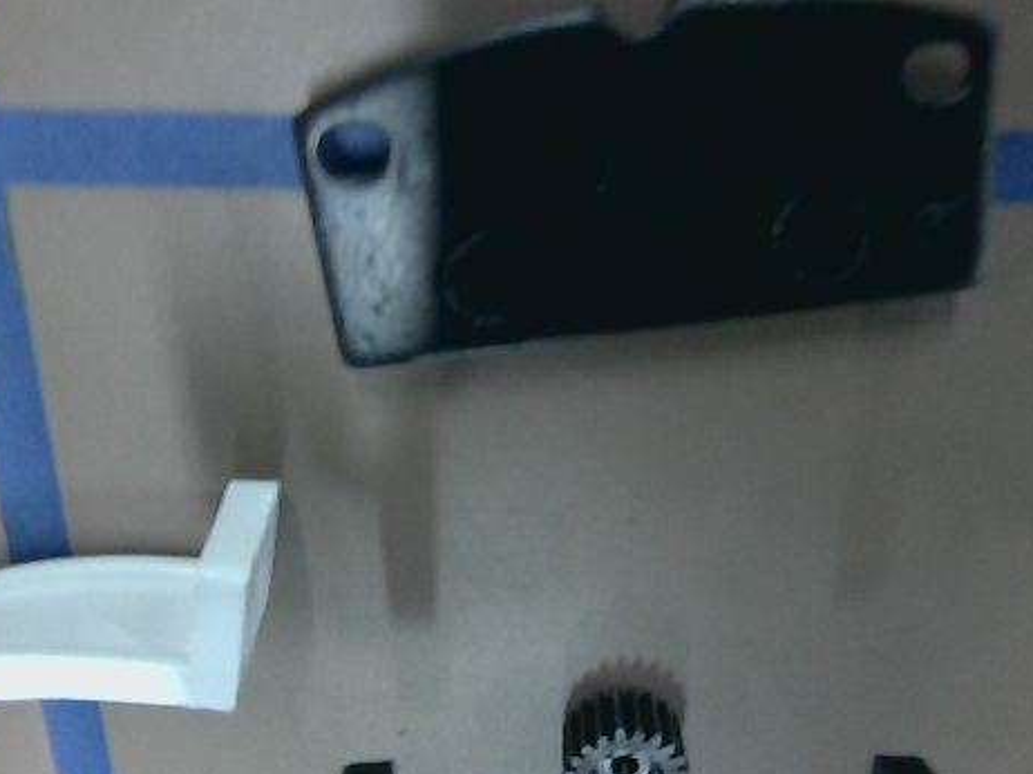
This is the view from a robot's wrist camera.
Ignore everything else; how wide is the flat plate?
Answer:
0.037 metres
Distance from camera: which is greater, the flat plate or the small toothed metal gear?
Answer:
the small toothed metal gear
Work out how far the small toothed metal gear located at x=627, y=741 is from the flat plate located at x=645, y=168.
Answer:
0.095 metres
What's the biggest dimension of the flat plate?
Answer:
0.088 metres
